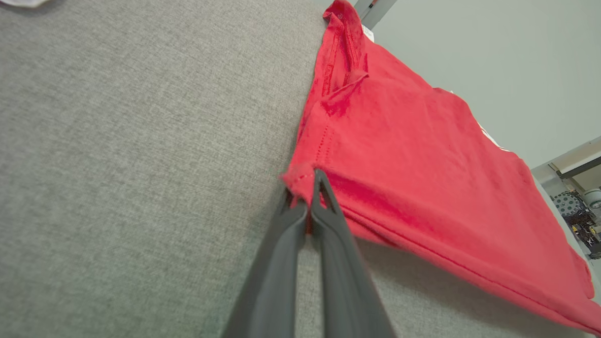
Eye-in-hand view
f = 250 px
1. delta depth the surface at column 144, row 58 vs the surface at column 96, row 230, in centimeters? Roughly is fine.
The surface at column 144, row 58 is farther by 4 cm.
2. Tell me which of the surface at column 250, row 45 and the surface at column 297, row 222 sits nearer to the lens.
the surface at column 297, row 222
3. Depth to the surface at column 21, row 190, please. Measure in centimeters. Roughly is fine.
Around 8 cm.
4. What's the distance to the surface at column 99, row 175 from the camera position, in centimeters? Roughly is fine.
Depth: 10 cm.
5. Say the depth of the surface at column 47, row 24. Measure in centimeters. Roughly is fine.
11 cm or so.
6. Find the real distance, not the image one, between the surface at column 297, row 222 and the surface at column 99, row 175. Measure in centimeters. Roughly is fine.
About 8 cm apart.
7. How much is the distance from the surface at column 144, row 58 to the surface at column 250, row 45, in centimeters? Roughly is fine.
Approximately 7 cm.
